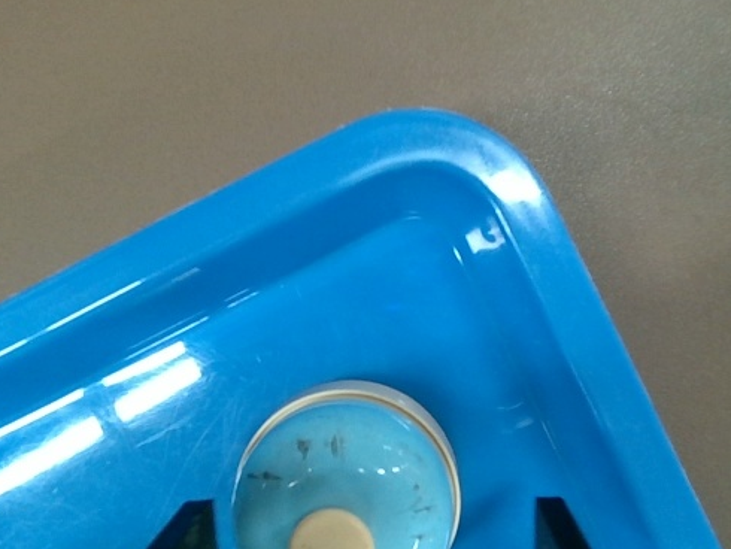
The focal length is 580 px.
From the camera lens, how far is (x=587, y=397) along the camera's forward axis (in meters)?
0.14

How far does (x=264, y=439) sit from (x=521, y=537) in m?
0.08

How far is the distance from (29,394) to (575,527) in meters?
0.15

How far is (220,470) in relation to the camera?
0.577 ft

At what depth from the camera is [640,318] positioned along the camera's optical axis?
0.546 ft

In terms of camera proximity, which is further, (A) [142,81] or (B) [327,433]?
(A) [142,81]

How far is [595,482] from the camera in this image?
155 mm

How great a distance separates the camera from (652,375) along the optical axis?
166 mm

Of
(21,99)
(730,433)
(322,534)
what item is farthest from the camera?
(21,99)

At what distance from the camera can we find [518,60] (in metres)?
0.17

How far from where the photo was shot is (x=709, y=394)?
164 millimetres

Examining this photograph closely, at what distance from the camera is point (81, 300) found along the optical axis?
0.15 meters

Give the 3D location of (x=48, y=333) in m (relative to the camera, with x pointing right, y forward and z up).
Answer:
(-0.079, 0.150, -0.015)

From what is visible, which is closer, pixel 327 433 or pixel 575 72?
pixel 327 433

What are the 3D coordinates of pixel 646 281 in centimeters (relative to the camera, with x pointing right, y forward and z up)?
(8.4, 16.6, -0.2)

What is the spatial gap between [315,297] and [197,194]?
48 mm

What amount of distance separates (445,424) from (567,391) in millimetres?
40

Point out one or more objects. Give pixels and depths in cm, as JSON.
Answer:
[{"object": "bell", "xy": [345, 502], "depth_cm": 13.4}, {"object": "blue tray", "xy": [558, 285], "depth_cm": 13.9}]
